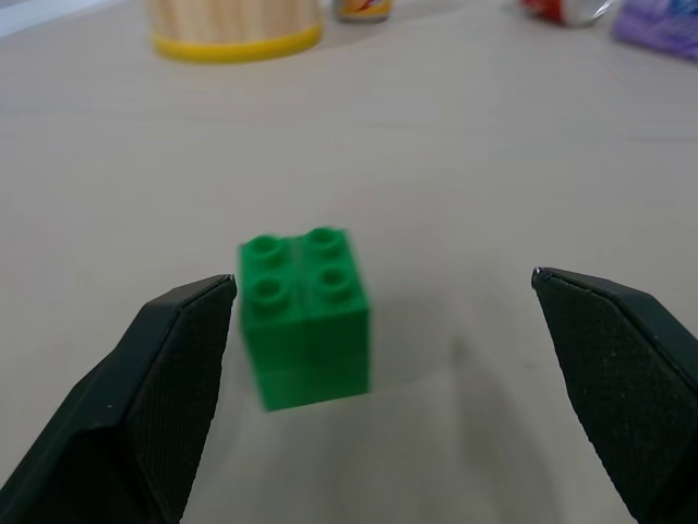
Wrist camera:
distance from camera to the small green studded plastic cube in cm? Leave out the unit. 10.6
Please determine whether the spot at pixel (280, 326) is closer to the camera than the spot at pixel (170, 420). no
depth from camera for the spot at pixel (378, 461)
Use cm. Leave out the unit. 11.4
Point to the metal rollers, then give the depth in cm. metal rollers not visible
